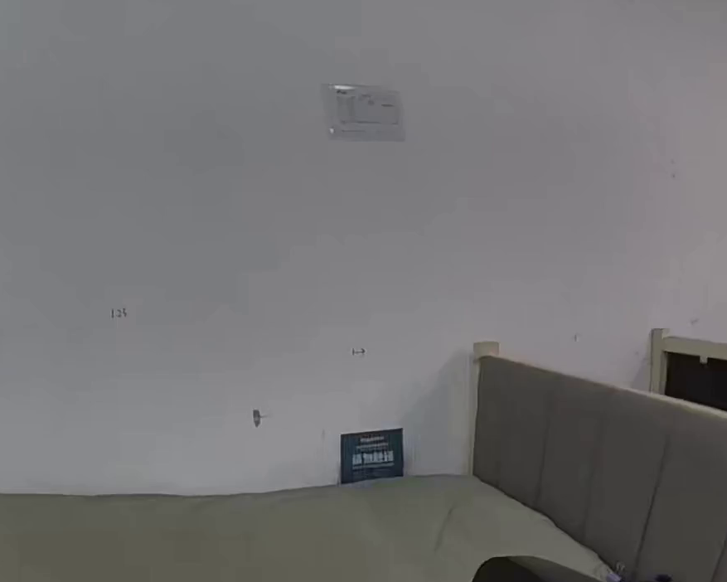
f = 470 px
farther from camera (point (598,298) vs point (370,366)):
point (598,298)
distance from camera to point (340,230) (metres):
1.23
more distant of point (566,118) / point (52,89):
point (566,118)
estimated depth of point (425,322) (metres):
1.30
point (92,42) depth (metres):
1.03
point (425,322) to point (566,118) dist (metres):
0.87
